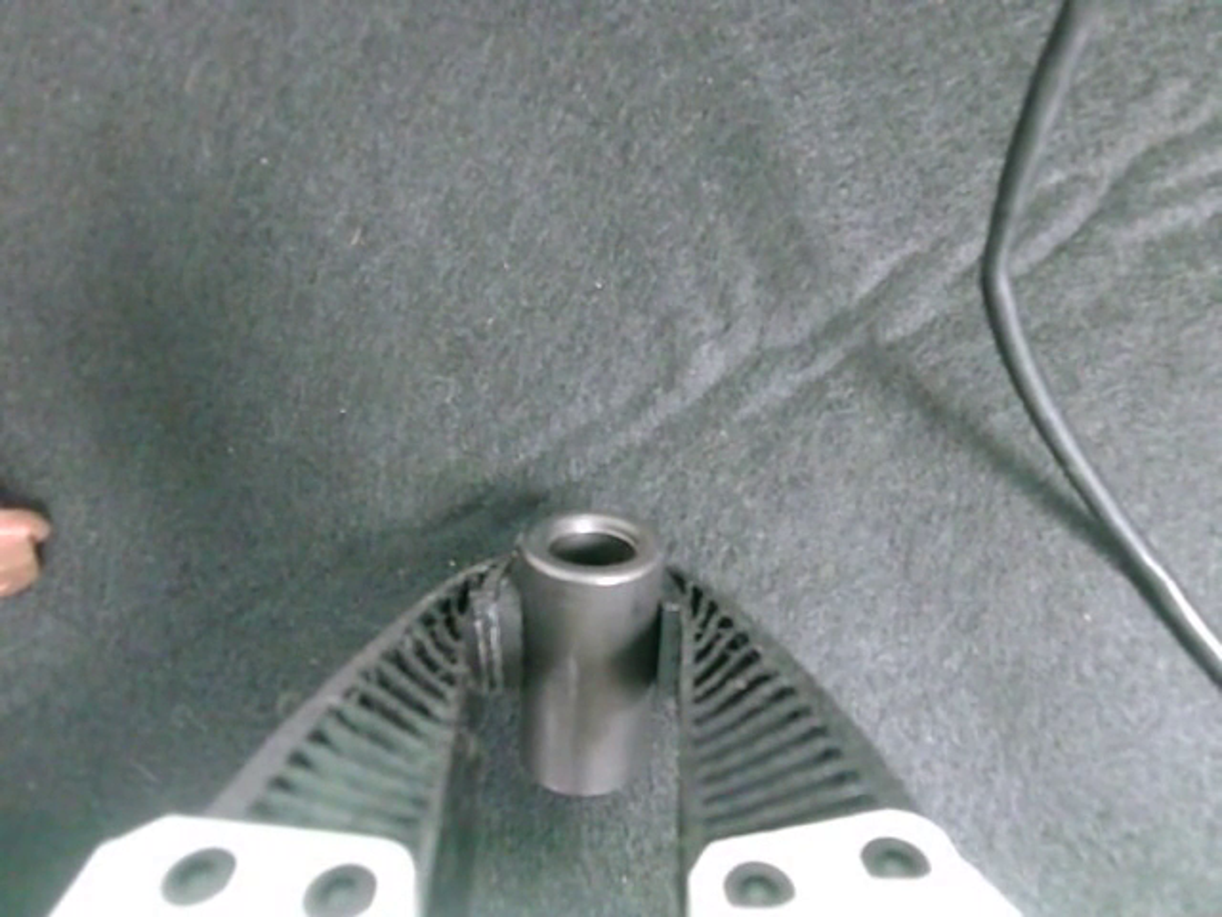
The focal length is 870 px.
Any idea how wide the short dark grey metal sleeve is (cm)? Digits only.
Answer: 1.8
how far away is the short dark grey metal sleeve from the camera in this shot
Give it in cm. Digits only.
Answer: 11.6
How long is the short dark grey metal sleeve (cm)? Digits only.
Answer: 3.8
